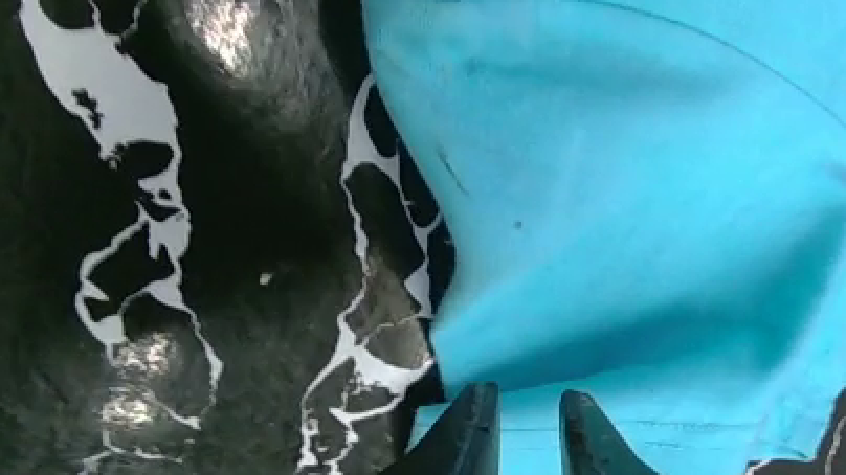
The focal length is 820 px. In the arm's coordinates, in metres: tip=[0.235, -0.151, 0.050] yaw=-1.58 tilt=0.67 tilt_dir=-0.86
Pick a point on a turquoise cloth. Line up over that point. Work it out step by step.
Turquoise cloth: pixel (742, 68)
Spot straight below the gripper: (441, 326)
Error right in the image ~ 0.078 m
Error up in the image ~ 0.051 m
Image right, in the arm's axes = (cos(yaw), sin(yaw)) = (cos(-1.58), sin(-1.58)) = (-0.009, -1.000)
Image up, in the arm's axes = (-sin(yaw), cos(yaw)) = (1.000, -0.009)
Move = error right * image right + error up * image up = 0.078 * (-0.009, -1.000) + 0.051 * (1.000, -0.009) = (0.050, -0.078) m
New position = tip + move = (0.235, -0.151) + (0.050, -0.078) = (0.285, -0.229) m
Distance to move = sqrt(0.050**2 + (-0.078)**2) = 0.093 m
Lined up before the move (within 0.02 m)? 0.093 >= 0.02, so no
